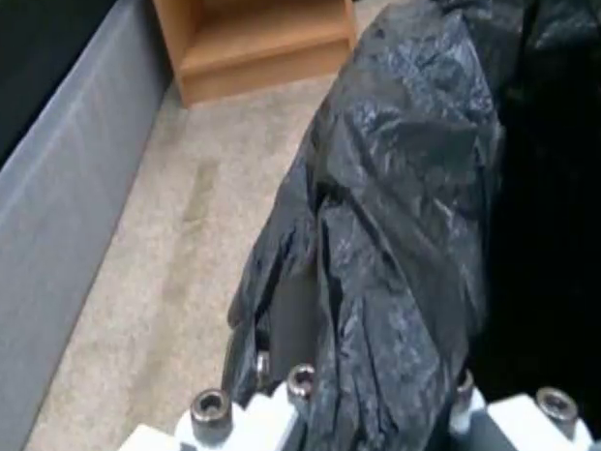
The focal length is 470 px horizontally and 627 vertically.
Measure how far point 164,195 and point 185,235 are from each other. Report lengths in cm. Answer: 12 cm
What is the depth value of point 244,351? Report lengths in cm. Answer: 12 cm
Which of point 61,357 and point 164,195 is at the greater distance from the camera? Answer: point 164,195
